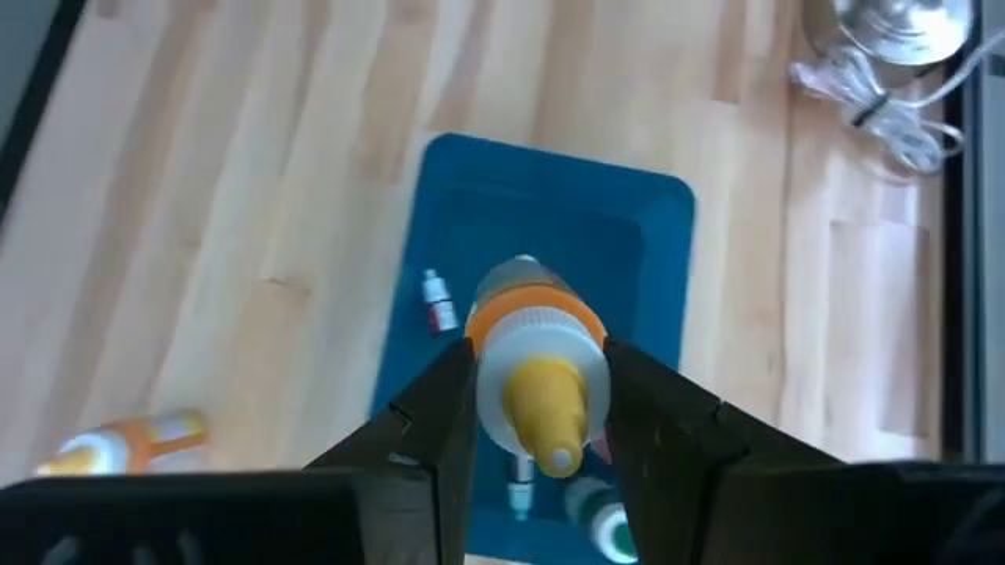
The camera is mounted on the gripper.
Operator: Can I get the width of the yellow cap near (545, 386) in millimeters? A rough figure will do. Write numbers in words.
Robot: fourteen millimetres
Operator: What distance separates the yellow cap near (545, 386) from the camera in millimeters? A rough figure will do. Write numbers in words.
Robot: ninety-one millimetres
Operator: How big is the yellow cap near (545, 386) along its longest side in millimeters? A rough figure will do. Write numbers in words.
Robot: twenty-one millimetres
